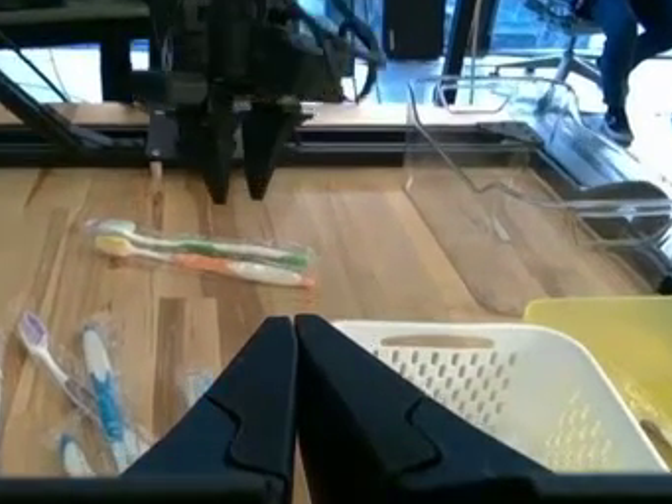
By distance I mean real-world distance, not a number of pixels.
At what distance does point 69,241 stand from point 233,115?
194 mm

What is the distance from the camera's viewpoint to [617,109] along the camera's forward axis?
320.0 cm

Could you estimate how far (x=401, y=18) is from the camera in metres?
3.387

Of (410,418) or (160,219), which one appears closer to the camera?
(410,418)

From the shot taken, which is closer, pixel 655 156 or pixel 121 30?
pixel 121 30

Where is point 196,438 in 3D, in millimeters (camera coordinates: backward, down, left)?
(-63, 19, 14)

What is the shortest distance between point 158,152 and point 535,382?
0.426m

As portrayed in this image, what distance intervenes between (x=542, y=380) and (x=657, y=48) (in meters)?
2.973

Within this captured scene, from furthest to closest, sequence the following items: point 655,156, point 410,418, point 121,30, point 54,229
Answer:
1. point 655,156
2. point 121,30
3. point 54,229
4. point 410,418

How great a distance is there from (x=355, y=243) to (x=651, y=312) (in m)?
0.229

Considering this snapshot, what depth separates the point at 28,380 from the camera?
15.38 inches

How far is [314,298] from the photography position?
50.2cm

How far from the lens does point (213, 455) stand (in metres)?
0.060

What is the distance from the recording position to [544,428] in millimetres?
379

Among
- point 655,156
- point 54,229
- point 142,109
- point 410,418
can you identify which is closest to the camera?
point 410,418

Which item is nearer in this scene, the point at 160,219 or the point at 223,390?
the point at 223,390

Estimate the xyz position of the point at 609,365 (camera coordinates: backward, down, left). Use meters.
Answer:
(-0.460, 0.075, -0.180)

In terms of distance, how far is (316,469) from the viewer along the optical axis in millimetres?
88

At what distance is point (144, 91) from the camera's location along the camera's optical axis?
1.321 ft

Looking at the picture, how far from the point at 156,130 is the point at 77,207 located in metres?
0.138

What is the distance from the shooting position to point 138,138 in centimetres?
65.3

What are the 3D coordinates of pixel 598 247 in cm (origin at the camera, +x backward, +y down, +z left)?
(-61.4, -0.5, -23.2)

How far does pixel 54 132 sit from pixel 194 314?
28.6 centimetres
